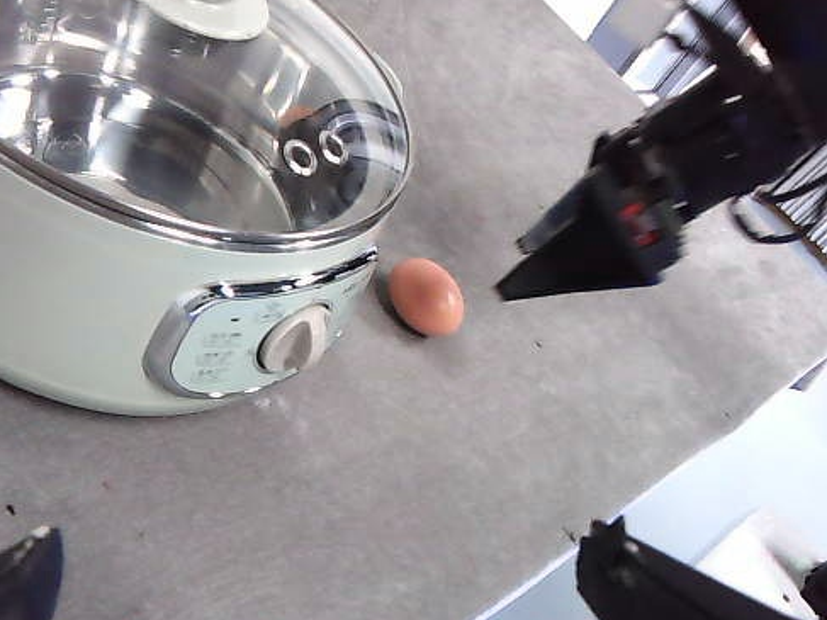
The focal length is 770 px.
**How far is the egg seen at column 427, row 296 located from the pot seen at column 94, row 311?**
~10.3 inches

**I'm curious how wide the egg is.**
~1.7 inches

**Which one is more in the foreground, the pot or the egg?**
the pot

